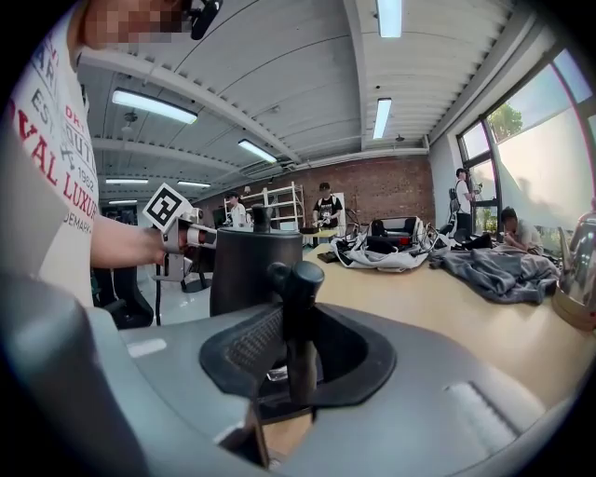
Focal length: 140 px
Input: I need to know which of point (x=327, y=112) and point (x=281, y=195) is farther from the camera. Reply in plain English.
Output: Point (x=281, y=195) is farther.
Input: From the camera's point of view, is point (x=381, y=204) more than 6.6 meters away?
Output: no
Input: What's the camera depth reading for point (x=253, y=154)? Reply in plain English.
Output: Its depth is about 3.41 meters.
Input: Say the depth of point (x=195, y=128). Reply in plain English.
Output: The depth is 1.85 meters.
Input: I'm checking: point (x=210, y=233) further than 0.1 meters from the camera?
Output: yes
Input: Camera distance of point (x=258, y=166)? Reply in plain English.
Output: Roughly 3.95 meters from the viewpoint.
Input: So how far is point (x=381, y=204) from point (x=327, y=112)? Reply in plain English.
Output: It comes to 2.60 meters.
